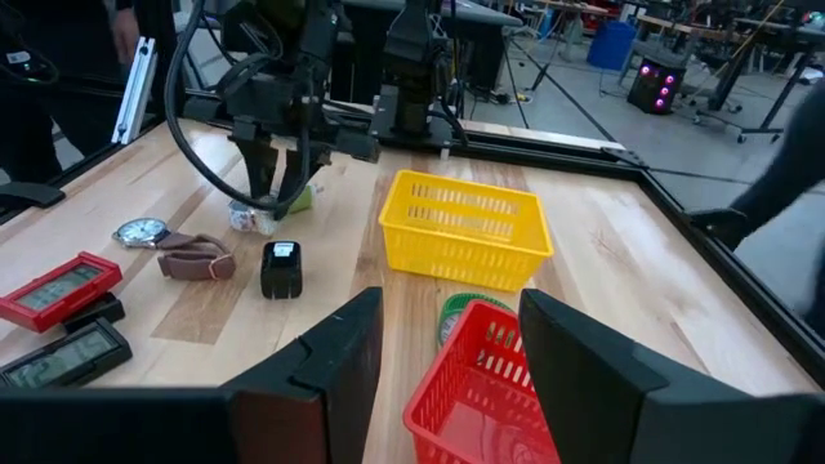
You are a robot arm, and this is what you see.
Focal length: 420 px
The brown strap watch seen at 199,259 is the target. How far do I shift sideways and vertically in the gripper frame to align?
Left: 18.8 centimetres, down: 8.6 centimetres.
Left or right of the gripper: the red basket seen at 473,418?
Right.
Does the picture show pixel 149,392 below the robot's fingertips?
Yes.
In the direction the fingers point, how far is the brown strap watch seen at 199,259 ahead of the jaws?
21.9 centimetres.
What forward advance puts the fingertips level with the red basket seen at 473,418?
12.1 centimetres.
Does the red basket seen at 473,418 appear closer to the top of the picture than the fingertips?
No.
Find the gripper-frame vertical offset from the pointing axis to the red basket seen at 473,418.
Down: 15.7 centimetres.
